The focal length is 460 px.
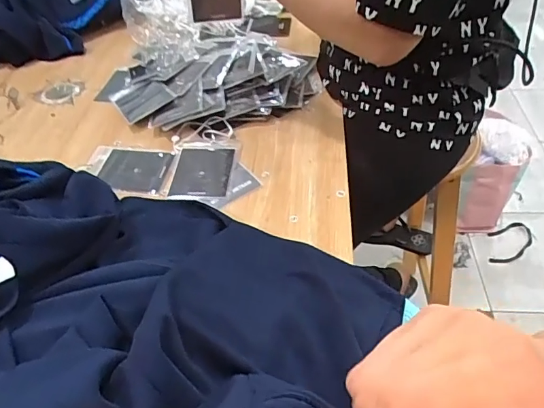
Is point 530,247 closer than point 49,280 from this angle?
No

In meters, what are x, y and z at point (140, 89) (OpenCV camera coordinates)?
(-0.229, -0.199, 0.793)

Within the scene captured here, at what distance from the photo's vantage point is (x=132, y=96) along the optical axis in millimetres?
782

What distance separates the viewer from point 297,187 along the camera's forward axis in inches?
24.42

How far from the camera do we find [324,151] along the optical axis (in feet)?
2.206

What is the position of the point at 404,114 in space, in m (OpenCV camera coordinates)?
(0.192, -0.130, 0.661)

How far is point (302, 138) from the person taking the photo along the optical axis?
0.692 metres

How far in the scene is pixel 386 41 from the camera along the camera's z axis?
0.514 m

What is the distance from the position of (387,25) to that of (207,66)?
40.6cm

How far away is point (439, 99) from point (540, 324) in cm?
97.3

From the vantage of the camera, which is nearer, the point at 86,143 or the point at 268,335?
the point at 268,335

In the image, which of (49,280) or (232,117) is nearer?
(49,280)

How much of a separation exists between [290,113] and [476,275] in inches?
38.39

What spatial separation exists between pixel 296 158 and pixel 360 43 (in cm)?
18.6

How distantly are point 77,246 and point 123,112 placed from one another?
383 mm

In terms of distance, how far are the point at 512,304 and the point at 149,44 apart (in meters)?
1.215

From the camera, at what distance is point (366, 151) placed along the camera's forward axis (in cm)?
67.3

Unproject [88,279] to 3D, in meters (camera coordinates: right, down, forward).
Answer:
(-0.167, 0.069, 0.414)

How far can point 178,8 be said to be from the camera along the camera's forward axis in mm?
910

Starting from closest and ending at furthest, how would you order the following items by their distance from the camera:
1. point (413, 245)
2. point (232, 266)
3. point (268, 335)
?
1. point (268, 335)
2. point (232, 266)
3. point (413, 245)

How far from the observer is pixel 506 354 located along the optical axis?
0.148 m

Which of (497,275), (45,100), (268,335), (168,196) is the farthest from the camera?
(497,275)

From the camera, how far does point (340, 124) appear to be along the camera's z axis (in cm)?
71.2
